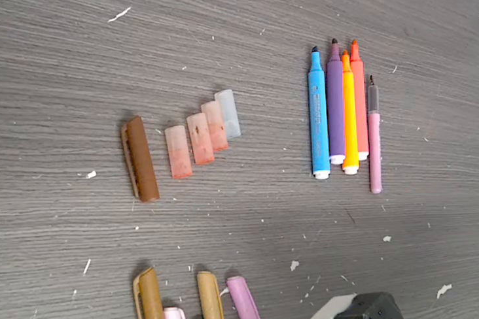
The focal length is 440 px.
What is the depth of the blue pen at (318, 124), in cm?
41.0
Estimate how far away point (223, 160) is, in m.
0.364
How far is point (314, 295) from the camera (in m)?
0.398
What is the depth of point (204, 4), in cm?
37.7
